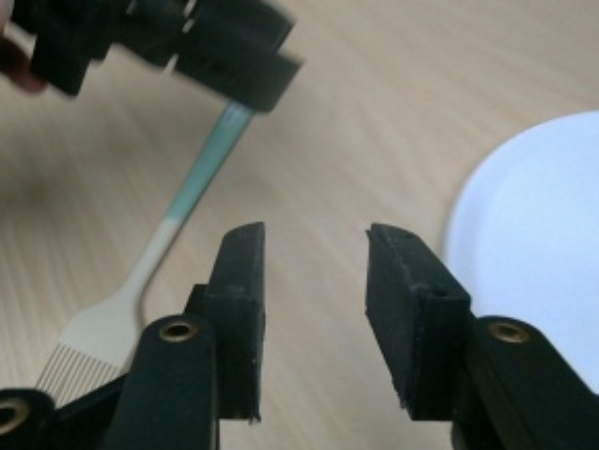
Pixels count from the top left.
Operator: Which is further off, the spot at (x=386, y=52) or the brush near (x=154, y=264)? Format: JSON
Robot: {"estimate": "spot at (x=386, y=52)"}
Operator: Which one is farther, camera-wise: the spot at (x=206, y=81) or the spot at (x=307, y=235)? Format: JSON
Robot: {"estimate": "spot at (x=307, y=235)"}
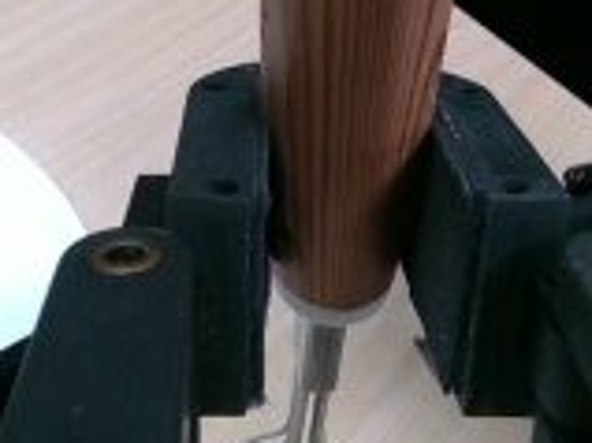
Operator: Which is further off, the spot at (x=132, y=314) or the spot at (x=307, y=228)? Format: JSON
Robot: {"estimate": "spot at (x=307, y=228)"}
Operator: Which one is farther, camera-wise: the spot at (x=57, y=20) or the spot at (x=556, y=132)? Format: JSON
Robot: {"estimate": "spot at (x=556, y=132)"}
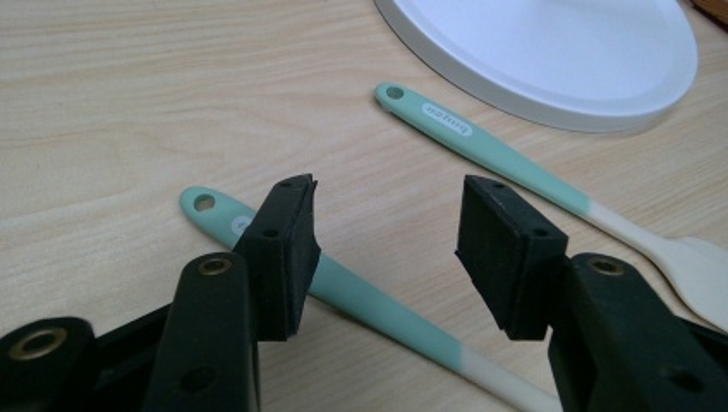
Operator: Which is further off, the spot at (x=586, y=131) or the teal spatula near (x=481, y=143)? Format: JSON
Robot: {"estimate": "spot at (x=586, y=131)"}
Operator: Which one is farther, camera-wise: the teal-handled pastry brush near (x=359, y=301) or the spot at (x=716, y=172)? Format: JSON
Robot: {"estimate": "spot at (x=716, y=172)"}
